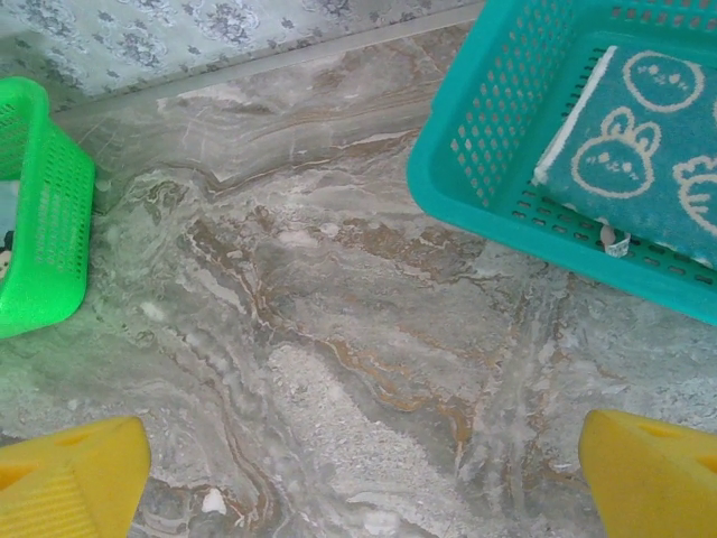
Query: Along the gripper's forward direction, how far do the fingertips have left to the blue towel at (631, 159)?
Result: 22.0 cm
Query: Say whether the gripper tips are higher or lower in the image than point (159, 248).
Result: lower
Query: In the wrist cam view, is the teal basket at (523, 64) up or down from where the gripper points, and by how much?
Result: 7.2 cm up
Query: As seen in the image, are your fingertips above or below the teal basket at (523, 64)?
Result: below
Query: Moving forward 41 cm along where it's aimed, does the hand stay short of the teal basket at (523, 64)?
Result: no
